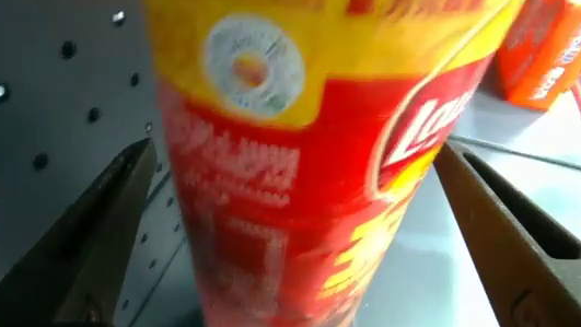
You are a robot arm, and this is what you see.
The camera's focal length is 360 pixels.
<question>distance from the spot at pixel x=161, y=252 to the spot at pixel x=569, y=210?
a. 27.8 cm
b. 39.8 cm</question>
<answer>a</answer>
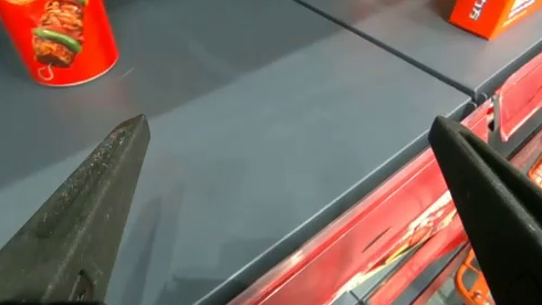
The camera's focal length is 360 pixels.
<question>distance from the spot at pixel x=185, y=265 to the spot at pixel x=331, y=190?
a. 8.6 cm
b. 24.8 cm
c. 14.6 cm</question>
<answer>a</answer>
